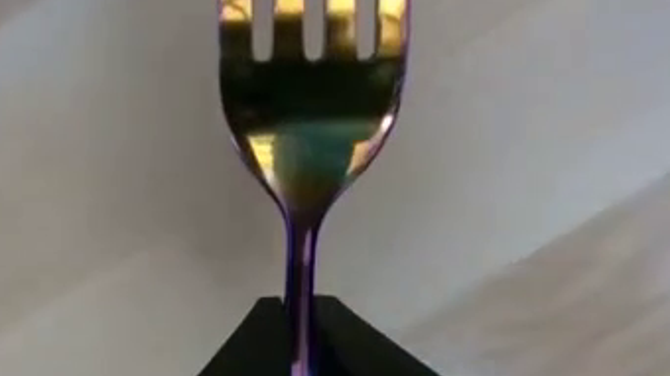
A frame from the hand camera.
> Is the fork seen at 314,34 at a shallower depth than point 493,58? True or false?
true
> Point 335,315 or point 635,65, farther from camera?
point 635,65
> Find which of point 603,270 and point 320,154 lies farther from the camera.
point 603,270
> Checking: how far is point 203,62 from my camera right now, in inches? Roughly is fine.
4 in
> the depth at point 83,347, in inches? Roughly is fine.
5 in
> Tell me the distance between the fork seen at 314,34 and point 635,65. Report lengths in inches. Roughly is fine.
3 in
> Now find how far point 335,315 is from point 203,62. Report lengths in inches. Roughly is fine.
2 in
